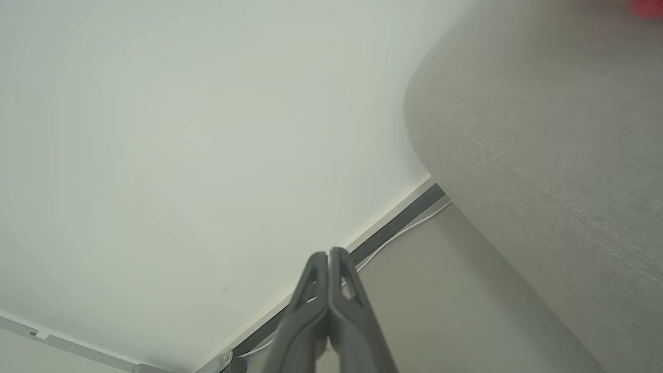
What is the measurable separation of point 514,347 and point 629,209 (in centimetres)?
40.4

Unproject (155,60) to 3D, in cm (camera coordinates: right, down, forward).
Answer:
(-29.5, -20.9, 56.1)

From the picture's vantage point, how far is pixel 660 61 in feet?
0.622

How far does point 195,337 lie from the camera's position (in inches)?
35.00

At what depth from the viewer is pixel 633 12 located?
22.0cm

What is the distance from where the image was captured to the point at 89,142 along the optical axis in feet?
1.963

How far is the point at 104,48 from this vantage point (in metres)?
0.537

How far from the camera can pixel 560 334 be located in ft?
1.455

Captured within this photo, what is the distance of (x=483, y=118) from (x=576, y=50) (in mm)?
80

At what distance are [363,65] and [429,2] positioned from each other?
0.483 feet

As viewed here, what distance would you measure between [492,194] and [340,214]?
50.9 cm

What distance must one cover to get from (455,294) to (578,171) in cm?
46.3

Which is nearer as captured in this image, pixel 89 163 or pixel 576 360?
pixel 576 360

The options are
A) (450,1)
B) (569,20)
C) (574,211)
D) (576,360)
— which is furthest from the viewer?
(450,1)

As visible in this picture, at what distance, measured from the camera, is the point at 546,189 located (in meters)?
0.222

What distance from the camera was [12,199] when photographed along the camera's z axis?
0.615m

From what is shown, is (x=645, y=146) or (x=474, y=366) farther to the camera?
(x=474, y=366)

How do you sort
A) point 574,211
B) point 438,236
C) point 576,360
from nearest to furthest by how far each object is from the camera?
point 574,211
point 576,360
point 438,236

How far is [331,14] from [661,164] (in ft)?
1.716

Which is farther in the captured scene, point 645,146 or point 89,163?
point 89,163

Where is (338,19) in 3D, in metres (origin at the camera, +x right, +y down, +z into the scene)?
(0.011, -0.278, 0.583)

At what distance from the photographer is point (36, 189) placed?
2.020 feet

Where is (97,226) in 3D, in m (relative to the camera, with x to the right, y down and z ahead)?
(-0.507, 0.084, 0.677)
